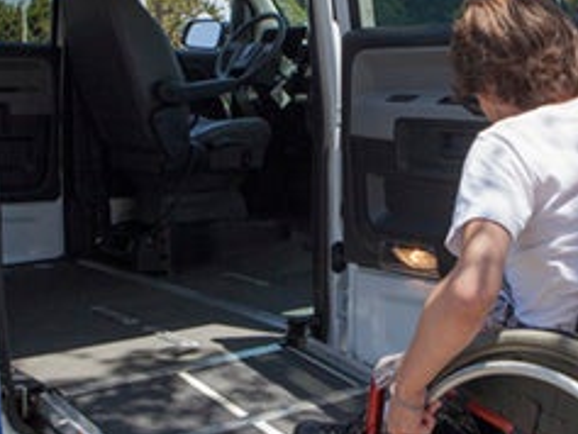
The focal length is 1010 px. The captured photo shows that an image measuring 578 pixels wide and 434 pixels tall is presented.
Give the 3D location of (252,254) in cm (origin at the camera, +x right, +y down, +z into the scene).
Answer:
(-19, 20, 543)

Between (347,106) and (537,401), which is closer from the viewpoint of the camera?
(537,401)

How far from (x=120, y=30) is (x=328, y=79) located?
1666mm

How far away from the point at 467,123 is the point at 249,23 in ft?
9.36

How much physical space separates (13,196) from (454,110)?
2.92 m

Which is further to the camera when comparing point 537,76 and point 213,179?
point 213,179

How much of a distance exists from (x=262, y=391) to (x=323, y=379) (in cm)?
23

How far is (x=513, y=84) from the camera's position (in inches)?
85.6

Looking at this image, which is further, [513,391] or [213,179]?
[213,179]

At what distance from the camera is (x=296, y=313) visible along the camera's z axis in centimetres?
426

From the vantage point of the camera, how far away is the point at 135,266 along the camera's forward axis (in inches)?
205

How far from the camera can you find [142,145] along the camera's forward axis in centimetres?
500

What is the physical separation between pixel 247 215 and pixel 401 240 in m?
2.36

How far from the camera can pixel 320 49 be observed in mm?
3511

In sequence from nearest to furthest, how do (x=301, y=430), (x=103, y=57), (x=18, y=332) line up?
(x=301, y=430), (x=18, y=332), (x=103, y=57)

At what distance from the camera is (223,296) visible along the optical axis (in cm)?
463

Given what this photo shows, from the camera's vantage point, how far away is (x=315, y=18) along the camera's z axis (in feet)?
11.5

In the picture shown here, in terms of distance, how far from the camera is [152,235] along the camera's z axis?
5151 millimetres

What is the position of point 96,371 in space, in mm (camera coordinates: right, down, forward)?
(-651, 524, 3558)

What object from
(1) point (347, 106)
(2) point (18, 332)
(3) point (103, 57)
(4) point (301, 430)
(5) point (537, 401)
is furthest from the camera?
(3) point (103, 57)

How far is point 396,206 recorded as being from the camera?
335 centimetres

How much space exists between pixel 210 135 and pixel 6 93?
1.07 metres

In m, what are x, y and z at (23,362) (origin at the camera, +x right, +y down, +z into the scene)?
(-0.93, 0.51, 3.70)
